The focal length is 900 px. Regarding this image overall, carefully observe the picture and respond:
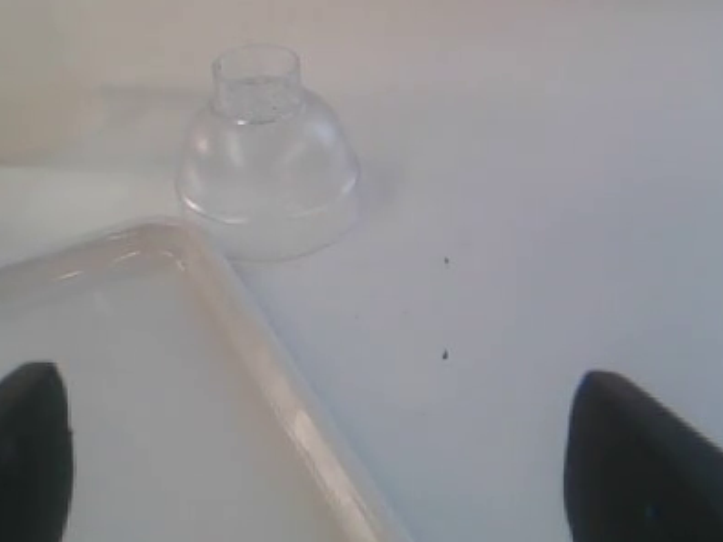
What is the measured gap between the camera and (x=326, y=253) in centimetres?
40.3

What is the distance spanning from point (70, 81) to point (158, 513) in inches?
10.40

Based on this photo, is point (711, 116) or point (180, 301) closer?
point (180, 301)

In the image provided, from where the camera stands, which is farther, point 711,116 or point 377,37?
point 377,37

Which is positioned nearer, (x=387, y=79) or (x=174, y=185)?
(x=174, y=185)

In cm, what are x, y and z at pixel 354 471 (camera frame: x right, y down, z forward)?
(-0.3, 6.5, 29.9)

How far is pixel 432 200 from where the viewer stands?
433mm

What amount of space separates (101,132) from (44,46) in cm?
6.3

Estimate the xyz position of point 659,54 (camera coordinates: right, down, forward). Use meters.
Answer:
(0.177, -0.129, 0.543)

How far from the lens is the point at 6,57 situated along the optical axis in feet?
1.427

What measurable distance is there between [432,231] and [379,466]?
135mm

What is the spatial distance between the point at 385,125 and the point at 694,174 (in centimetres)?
15.7

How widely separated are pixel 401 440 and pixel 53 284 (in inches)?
6.77

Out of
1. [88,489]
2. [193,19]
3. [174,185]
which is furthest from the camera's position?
[193,19]

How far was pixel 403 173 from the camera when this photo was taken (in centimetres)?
45.2

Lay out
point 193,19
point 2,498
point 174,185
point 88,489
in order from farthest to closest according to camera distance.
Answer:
point 193,19, point 174,185, point 88,489, point 2,498

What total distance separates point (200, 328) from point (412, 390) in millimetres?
91

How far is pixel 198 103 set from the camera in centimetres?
51.9

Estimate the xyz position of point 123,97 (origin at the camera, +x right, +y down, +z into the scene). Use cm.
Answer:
(-14.2, -10.3, 52.7)

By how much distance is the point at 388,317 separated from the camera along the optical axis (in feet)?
1.210

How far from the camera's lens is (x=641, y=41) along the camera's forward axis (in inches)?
21.95

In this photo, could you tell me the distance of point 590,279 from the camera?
384 mm

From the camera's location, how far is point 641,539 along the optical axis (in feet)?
0.333
